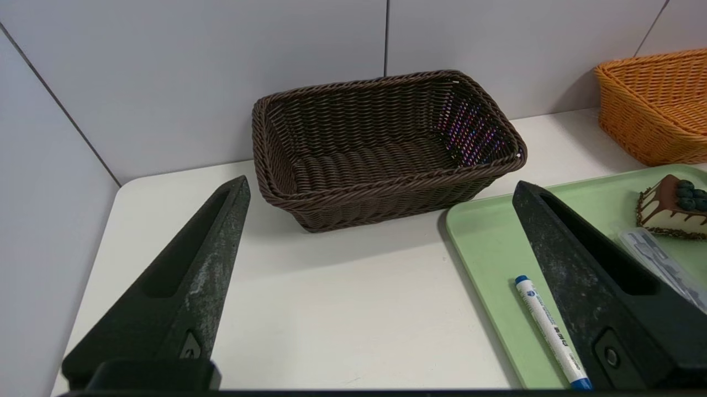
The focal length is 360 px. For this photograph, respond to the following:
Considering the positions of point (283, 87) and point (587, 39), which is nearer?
point (283, 87)

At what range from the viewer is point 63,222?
39.5 centimetres

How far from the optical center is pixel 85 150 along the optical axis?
456 mm

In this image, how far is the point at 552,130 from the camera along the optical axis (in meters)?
0.574

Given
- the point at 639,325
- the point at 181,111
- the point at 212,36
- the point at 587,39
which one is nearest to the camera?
the point at 639,325

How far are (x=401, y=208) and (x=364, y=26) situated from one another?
22.7cm

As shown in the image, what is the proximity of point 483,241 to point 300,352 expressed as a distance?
0.800ft

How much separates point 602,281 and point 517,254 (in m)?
0.364

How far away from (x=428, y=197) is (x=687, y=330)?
35.4 centimetres

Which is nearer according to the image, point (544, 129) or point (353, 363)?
point (353, 363)

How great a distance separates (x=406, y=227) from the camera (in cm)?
45.0

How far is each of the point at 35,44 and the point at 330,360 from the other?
44.8 centimetres

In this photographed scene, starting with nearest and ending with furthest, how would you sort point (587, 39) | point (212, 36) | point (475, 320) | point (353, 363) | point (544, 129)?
point (353, 363)
point (475, 320)
point (212, 36)
point (587, 39)
point (544, 129)

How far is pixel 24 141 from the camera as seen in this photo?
357mm

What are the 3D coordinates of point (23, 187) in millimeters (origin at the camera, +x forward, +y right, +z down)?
(346, -324, -13)

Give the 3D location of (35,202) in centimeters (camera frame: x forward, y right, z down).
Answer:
(35.8, -32.3, 0.2)

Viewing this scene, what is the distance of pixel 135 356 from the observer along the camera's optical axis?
61 mm

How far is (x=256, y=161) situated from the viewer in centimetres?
38.6

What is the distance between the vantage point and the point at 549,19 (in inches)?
18.74

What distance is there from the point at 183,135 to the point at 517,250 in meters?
0.459

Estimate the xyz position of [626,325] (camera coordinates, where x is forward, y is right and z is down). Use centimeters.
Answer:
(7.1, 5.5, 2.5)

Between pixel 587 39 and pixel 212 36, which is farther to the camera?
pixel 587 39

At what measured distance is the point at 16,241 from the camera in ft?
1.077
